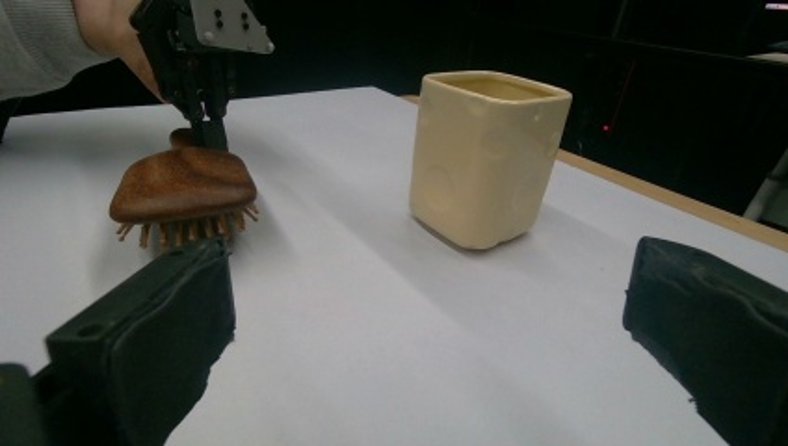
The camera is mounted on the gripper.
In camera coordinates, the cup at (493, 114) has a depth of 23.5 centimetres.
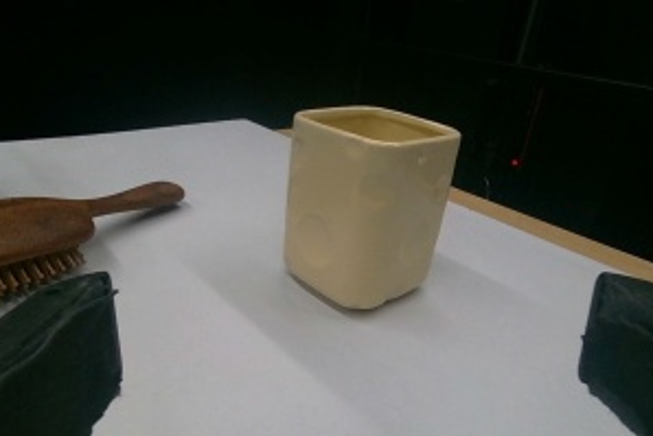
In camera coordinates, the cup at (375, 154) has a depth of 24.5 centimetres.
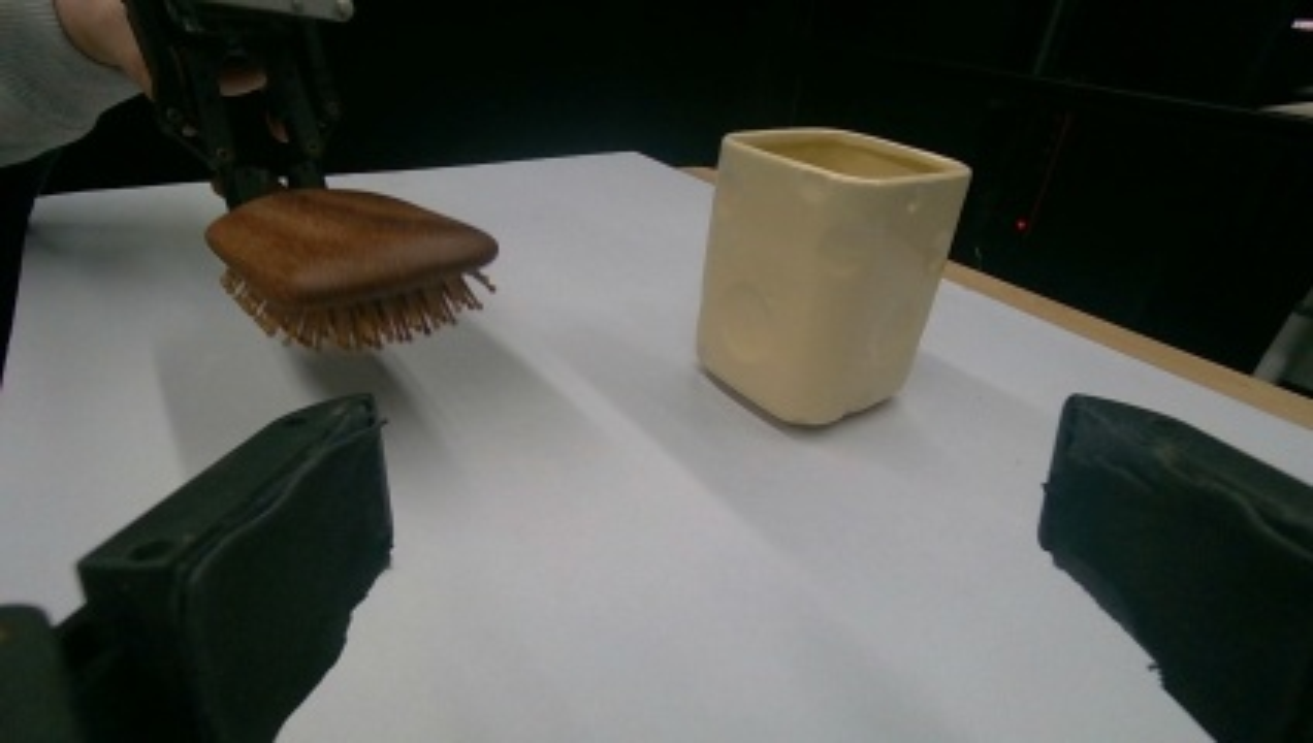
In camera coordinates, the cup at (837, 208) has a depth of 23.7 centimetres.
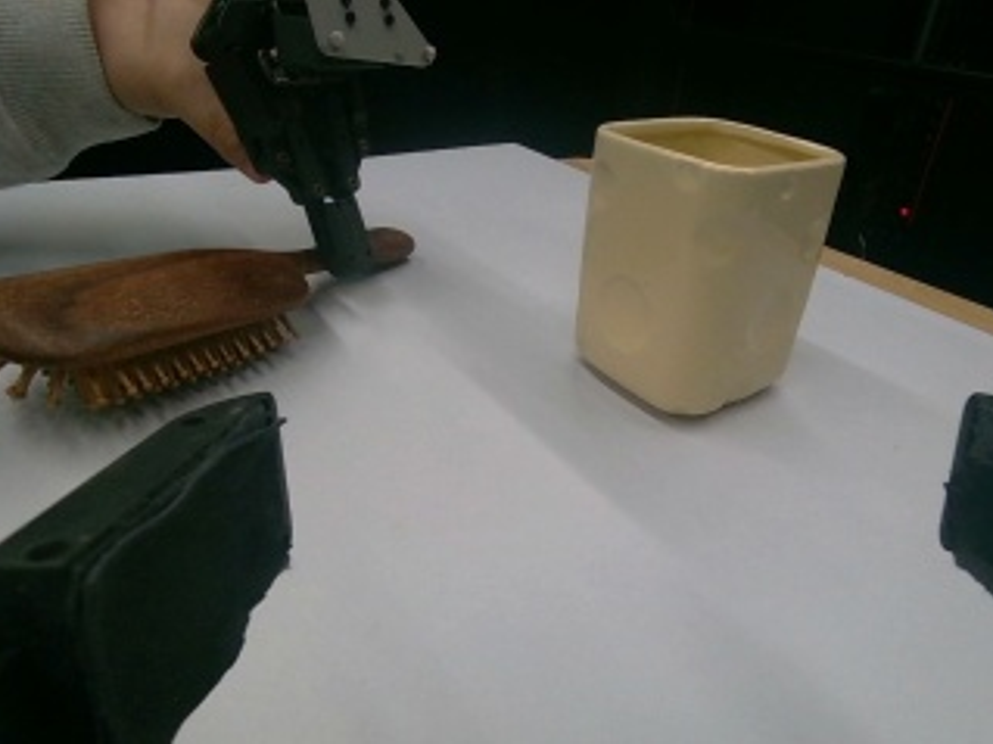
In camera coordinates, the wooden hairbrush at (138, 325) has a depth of 25.9 centimetres.
